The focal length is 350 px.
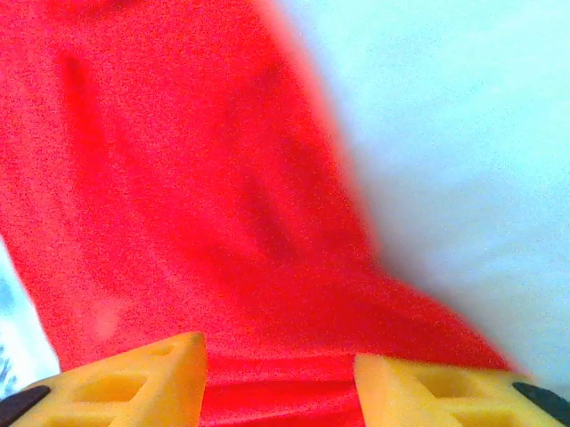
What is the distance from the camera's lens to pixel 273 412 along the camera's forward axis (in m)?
0.125

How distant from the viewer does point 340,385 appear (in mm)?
105

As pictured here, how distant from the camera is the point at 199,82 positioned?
0.364 feet

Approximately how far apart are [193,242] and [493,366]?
10.0 centimetres

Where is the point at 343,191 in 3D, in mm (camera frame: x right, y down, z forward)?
(14, -6, 88)

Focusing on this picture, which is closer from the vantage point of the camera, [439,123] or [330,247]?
[439,123]

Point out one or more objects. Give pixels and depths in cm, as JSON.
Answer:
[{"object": "red cloth", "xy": [205, 205], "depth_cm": 12.3}]

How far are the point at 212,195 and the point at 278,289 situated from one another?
0.039 m

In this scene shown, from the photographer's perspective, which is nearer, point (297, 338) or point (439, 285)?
point (439, 285)

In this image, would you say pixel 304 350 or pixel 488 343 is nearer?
pixel 488 343

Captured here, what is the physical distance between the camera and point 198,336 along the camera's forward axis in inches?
3.41

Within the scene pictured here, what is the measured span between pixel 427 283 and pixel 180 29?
0.337 feet

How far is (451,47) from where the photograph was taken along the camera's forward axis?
0.203ft

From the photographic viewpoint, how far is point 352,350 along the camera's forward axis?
0.090m

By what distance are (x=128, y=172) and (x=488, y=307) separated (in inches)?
5.43

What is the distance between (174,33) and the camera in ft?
0.364

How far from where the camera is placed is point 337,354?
0.095 metres

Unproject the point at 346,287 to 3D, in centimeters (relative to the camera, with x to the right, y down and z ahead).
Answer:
(1.6, 1.9, 9.3)
